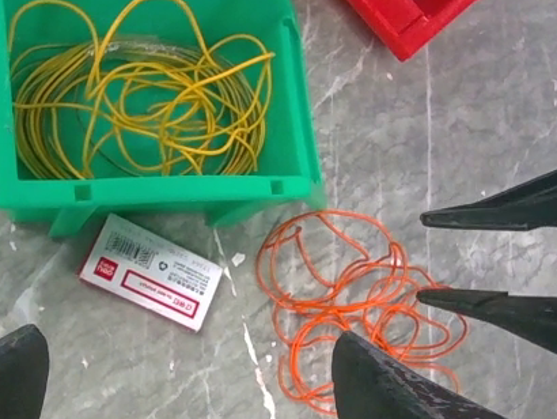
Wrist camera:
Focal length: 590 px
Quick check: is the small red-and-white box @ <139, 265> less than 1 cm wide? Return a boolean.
False
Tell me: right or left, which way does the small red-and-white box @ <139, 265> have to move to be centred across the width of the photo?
Right.
